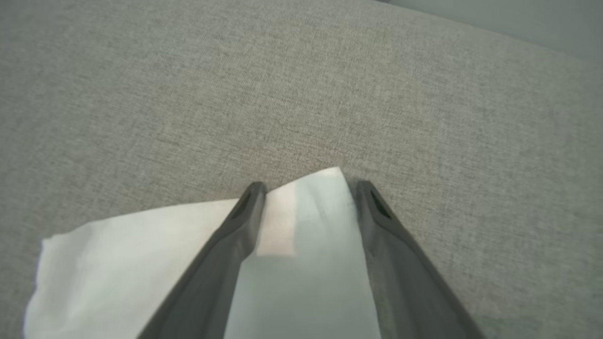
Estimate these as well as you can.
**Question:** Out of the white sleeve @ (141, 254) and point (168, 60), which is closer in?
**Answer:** The white sleeve @ (141, 254).

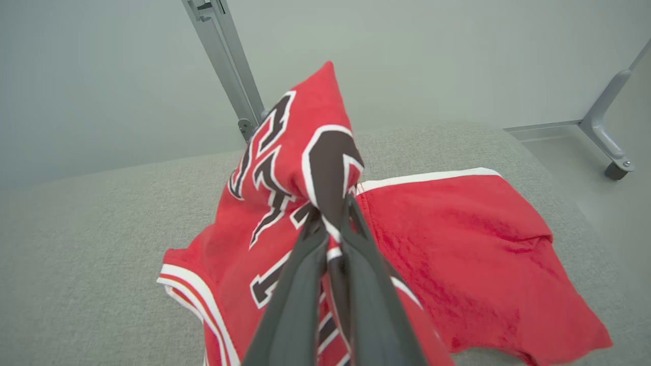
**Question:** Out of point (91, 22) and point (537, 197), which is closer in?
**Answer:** Point (537, 197).

